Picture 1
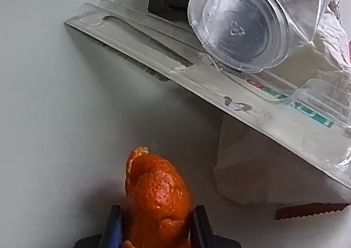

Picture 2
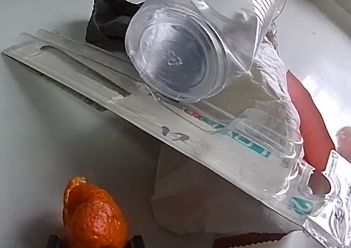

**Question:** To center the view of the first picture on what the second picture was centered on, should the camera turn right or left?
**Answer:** right

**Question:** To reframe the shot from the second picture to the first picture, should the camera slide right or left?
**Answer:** left

